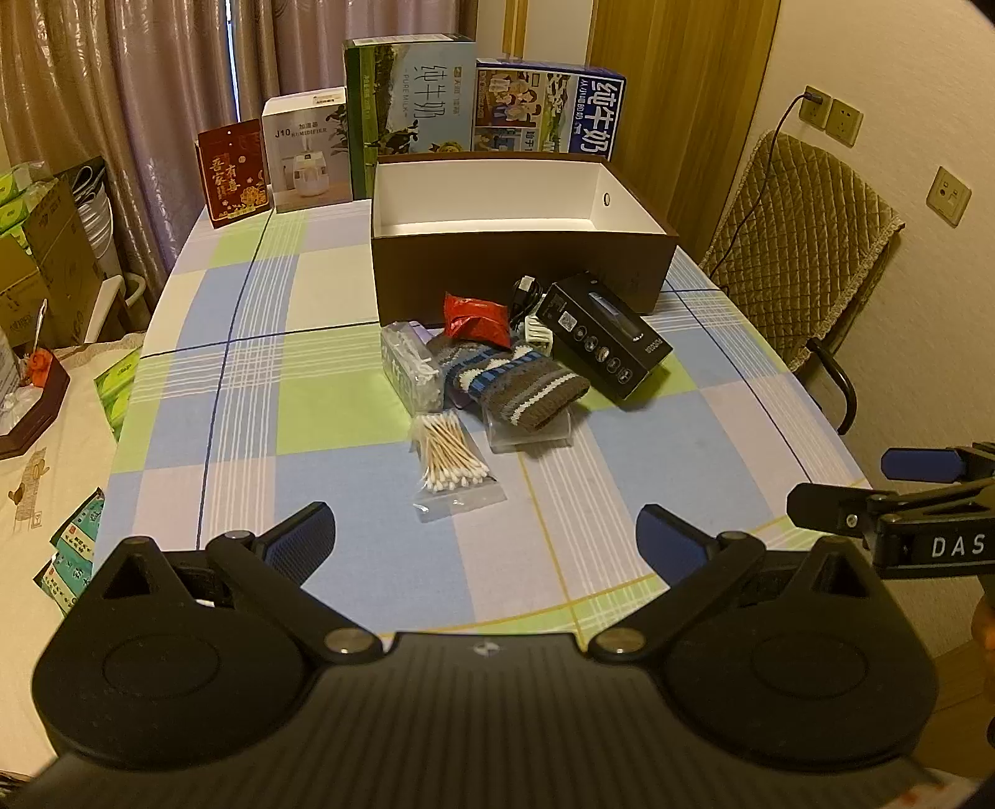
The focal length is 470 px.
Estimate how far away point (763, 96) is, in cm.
83.2
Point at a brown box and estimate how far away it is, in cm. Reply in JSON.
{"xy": [474, 245], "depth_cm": 45.2}
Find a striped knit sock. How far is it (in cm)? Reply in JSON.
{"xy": [523, 386], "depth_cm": 40.1}
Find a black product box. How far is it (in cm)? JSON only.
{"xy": [616, 346], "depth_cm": 42.5}
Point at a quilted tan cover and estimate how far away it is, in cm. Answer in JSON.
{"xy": [803, 259], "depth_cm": 82.4}
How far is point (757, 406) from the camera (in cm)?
47.1
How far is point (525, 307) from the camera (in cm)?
47.9
